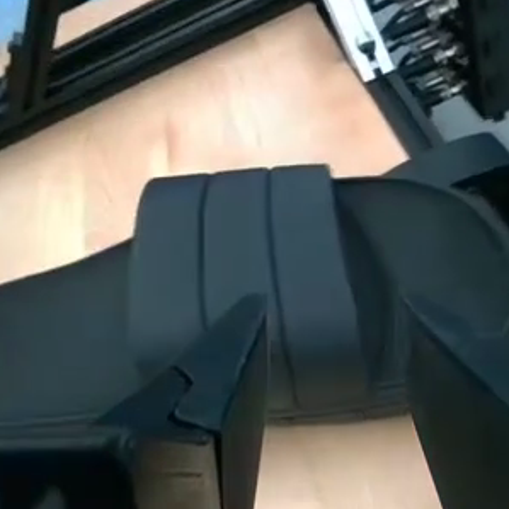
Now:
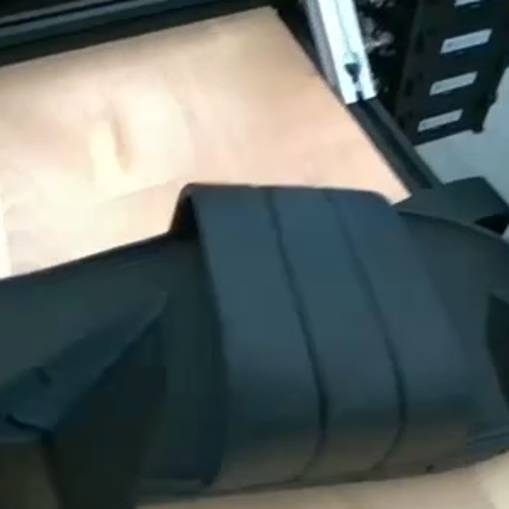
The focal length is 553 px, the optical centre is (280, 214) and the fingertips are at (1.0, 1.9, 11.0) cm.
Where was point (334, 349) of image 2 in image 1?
[224, 310]
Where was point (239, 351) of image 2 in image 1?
[137, 319]
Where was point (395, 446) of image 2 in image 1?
[295, 394]
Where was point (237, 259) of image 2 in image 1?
[160, 239]
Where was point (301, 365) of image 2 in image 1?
[192, 326]
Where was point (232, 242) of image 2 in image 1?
[161, 225]
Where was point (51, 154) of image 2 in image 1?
[122, 168]
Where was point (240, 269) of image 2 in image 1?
[159, 247]
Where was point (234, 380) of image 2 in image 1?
[130, 340]
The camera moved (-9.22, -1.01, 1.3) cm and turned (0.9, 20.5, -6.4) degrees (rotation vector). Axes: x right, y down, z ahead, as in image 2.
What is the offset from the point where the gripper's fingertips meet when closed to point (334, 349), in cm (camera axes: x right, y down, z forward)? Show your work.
Match in image 1: (224, 310)
Lens distortion: small
Corrected for the turn = (224, 310) rotated by (-0.9, -20.5, 6.4) degrees = (-6, 311)
Shift in x = -6 - 334 = -340 px
Pixels from centre = -6 - 280 = -286 px
Depth = (focal length * move right - pixels from centre * move ahead) / shift = (553 * (-9.22) - (-286) * 1.3) / (-340) = (-5098.66 - (-371.8)) / (-340) = -4726.86 / (-340) = 13.9 cm
Right of the camera = (x - centre x) * depth / focal length = (334 - 280) * 13.9 / 553 = 1.4 cm
Down from the camera = (y - centre y) * depth / focal length = (349 - 214) * 13.9 / 553 = 3.4 cm
Offset = (right, down, depth) - fingertips = (1.4, 3.4, 13.9) - (1.0, 1.9, 11.0) = (0.4, 1.5, 2.9) cm
Is that point where the fingertips would close? no
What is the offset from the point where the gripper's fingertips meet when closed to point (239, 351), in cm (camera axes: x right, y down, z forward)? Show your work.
Match in image 1: (137, 319)
Lens distortion: small
Corrected for the turn = (137, 319) rotated by (-0.9, -20.5, 6.4) degrees = (-122, 316)
Shift in x = -122 - 239 = -361 px
Pixels from centre = -122 - 280 = -402 px
Depth = (focal length * move right - pixels from centre * move ahead) / shift = (553 * (-9.22) - (-402) * 1.3) / (-361) = (-5098.66 - (-522.6)) / (-361) = -4576.06 / (-361) = 12.7 cm
Right of the camera = (x - centre x) * depth / focal length = (239 - 280) * 12.7 / 553 = -0.9 cm
Down from the camera = (y - centre y) * depth / focal length = (351 - 214) * 12.7 / 553 = 3.1 cm
Offset = (right, down, depth) - fingertips = (-0.9, 3.1, 12.7) - (1.0, 1.9, 11.0) = (-1.9, 1.2, 1.7) cm
Is that point where the fingertips would close? maybe
